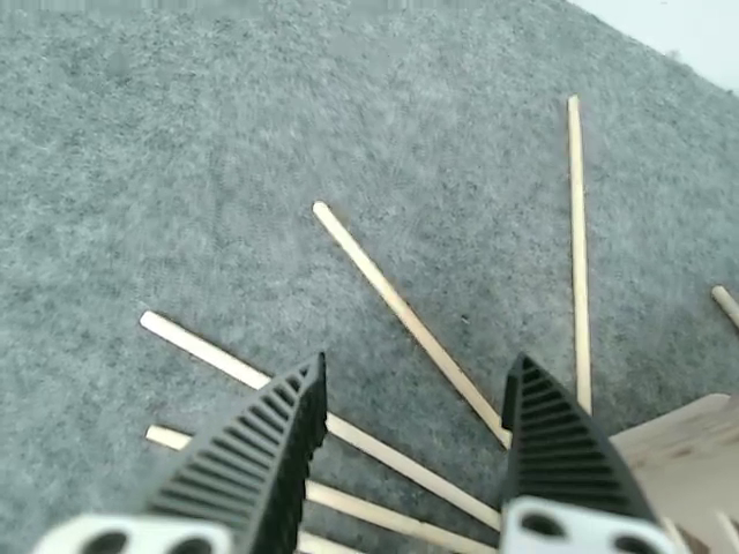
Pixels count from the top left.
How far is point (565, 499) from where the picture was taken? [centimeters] 8.7 centimeters
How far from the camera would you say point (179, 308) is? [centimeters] 20.8 centimeters
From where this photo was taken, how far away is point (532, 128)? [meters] 0.298 meters
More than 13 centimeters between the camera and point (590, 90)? yes
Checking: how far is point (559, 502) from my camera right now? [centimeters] 8.6 centimeters
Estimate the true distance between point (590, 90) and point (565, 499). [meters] 0.298 meters
